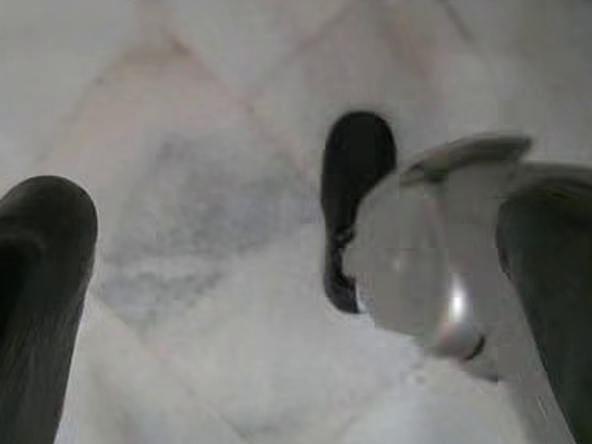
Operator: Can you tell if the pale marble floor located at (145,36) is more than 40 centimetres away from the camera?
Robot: Yep
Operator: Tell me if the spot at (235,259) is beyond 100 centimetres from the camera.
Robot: Nope
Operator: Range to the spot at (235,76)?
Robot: 60.2 centimetres
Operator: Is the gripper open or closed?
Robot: It is open.
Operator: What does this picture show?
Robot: It shows a blurry view from a gripper of a shiny grey object and a black elongated piece over a pale floor.
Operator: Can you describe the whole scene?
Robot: The camera looks down at a pale, marble-like floor with grey patches and faint diagonal lines. Two dark gripper fingers come in from the left and right edges. Near the right finger there is a shiny grey rounded object, partly covering a black elongated piece with a rounded end.
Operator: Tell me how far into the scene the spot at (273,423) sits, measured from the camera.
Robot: 66.8 centimetres
